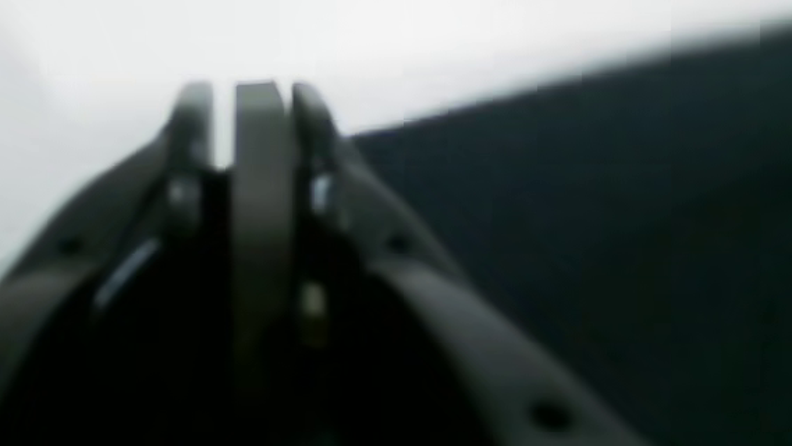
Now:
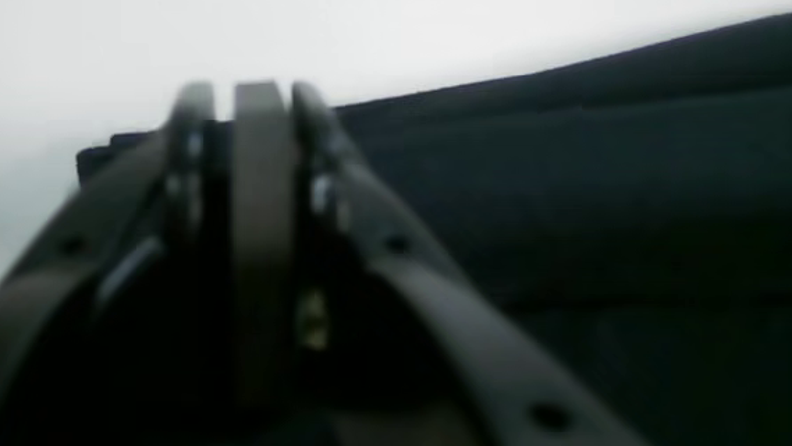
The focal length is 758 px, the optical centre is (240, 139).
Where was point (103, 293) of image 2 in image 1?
on the gripper
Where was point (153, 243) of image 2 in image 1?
on the gripper
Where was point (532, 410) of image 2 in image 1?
on the gripper
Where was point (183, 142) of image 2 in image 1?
on the gripper
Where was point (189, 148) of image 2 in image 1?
on the gripper
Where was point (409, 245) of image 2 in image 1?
on the gripper
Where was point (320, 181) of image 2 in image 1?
on the gripper
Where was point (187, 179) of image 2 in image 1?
on the gripper
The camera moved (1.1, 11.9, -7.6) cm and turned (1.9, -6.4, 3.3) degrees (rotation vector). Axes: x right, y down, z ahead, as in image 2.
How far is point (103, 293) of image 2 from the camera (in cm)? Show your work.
Same point in image 1: it moves with the camera, so can't triangulate
Estimated depth ≈ 8.2 cm
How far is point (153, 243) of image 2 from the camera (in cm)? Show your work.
Same point in image 1: it moves with the camera, so can't triangulate
Estimated depth ≈ 8.9 cm
